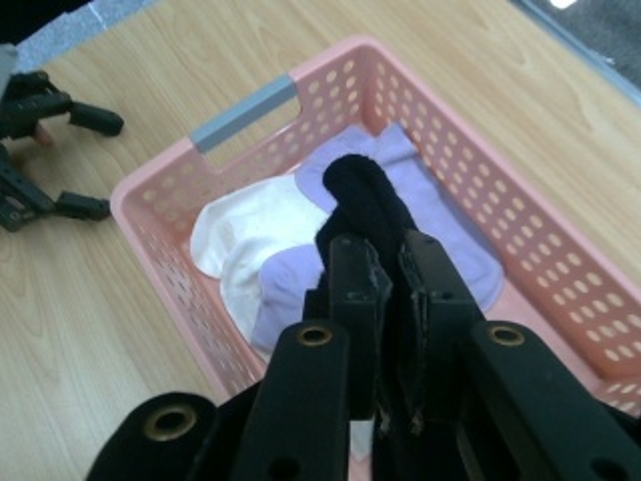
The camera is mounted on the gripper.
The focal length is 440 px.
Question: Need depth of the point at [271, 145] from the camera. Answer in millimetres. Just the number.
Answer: 330

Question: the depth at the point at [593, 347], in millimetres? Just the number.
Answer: 275

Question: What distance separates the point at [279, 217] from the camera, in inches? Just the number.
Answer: 13.6

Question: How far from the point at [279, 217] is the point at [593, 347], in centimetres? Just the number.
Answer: 24.0

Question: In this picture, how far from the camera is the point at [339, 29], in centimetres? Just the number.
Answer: 41.3

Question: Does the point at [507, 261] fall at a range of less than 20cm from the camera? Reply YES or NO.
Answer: NO.

